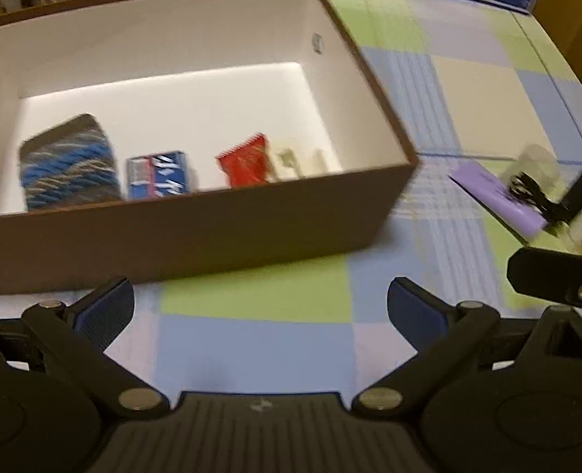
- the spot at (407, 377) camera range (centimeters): 7
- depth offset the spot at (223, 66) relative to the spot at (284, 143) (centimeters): 7
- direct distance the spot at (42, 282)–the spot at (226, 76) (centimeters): 29
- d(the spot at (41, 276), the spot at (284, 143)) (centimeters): 23
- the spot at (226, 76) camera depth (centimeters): 42
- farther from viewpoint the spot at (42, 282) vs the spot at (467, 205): spot at (467, 205)
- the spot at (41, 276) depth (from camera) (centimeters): 26
